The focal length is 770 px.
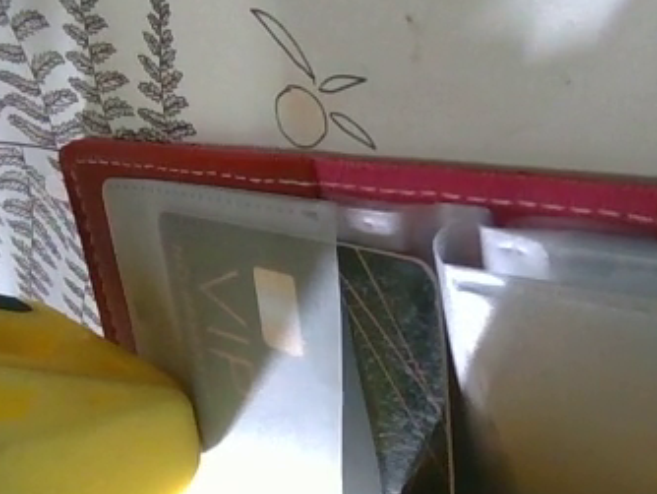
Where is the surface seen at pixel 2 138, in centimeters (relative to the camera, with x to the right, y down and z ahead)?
(-6.1, -2.0, 15.2)

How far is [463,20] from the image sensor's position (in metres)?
0.074

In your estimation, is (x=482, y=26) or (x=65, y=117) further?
(x=65, y=117)

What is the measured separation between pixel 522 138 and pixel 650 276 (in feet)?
0.061

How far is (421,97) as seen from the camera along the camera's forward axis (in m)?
0.081

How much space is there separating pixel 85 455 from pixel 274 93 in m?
0.055

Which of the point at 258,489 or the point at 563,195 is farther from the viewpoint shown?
the point at 258,489

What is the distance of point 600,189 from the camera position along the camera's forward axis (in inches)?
2.71

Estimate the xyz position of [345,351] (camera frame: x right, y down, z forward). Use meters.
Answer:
(0.002, 0.013, 0.097)

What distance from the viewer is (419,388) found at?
8.9 centimetres

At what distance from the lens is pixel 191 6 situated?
10.1 cm

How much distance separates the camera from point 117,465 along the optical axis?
112 mm

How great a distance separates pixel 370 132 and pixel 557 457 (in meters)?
0.041

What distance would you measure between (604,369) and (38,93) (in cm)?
10.7

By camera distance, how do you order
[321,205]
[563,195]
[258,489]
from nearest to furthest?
[563,195]
[321,205]
[258,489]

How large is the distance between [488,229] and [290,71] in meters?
0.033

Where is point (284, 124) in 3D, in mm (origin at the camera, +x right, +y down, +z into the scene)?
(-5, -15, 97)

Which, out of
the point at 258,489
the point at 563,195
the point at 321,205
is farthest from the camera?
the point at 258,489

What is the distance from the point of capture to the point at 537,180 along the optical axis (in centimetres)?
7.3

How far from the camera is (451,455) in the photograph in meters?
0.088

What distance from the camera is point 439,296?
0.272ft

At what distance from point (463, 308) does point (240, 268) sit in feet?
0.120
